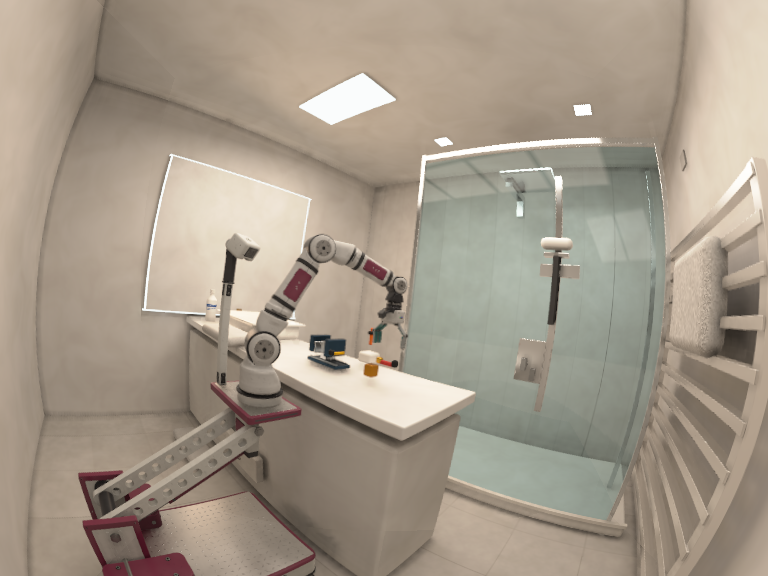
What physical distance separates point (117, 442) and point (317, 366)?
171.4cm

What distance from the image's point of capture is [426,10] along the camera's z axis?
109.9cm

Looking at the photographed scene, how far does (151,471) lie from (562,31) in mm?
2568

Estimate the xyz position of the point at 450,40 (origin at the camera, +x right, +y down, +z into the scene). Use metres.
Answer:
(0.366, -1.363, 1.298)

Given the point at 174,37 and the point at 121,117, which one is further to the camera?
the point at 121,117

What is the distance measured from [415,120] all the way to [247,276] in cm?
202.0

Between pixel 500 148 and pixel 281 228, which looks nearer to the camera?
pixel 500 148

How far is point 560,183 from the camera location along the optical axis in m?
1.53

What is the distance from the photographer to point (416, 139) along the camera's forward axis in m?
2.57

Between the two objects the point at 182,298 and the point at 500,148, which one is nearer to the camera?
the point at 500,148

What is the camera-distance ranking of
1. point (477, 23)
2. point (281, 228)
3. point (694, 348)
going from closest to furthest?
point (694, 348) → point (477, 23) → point (281, 228)

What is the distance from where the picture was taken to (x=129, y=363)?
1868 mm

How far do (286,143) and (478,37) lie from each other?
7.271ft

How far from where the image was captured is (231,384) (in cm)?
106.9

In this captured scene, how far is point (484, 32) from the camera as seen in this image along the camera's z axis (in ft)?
3.88

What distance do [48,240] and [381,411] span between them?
8.455 feet

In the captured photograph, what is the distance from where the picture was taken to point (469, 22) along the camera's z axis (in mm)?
1132

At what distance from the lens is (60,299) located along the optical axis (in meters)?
1.40

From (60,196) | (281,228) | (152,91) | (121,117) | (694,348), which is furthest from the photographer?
(281,228)

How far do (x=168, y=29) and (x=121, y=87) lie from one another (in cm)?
94.5

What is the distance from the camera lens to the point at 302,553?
856mm

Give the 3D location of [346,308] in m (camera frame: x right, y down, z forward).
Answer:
(-0.462, 0.253, 3.795)

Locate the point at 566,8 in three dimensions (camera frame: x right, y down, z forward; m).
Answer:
(0.859, -1.316, 0.845)
